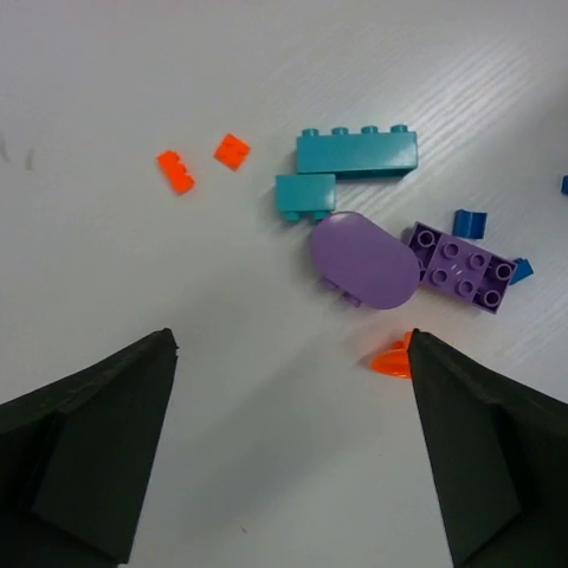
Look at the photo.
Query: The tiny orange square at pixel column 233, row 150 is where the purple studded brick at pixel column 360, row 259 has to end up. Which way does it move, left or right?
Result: left
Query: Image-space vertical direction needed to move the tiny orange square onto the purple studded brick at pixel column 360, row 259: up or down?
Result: down
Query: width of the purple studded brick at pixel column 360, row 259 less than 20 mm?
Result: no
